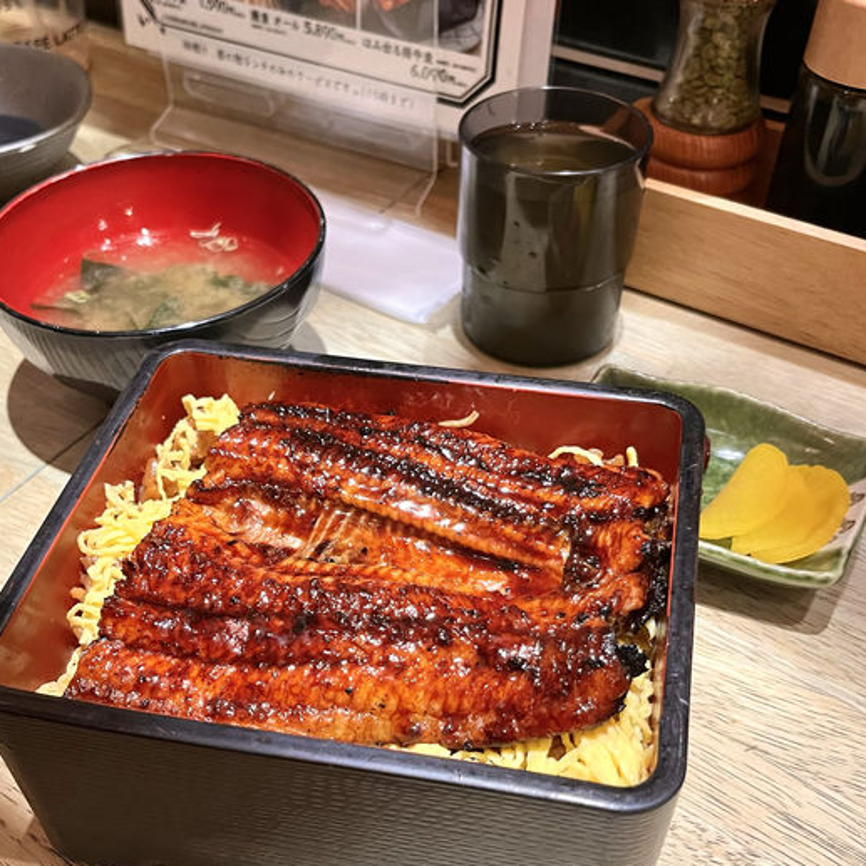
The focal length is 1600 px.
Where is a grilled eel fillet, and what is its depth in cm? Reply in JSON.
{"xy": [384, 585], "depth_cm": 38.6}
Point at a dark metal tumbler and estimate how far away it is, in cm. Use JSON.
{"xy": [546, 221], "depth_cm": 47.5}
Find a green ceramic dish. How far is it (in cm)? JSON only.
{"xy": [798, 446], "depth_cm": 47.5}
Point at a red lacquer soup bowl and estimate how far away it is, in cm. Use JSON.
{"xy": [159, 243], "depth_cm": 53.1}
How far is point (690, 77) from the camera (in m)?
0.51
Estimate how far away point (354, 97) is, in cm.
56.8
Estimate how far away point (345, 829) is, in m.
0.36
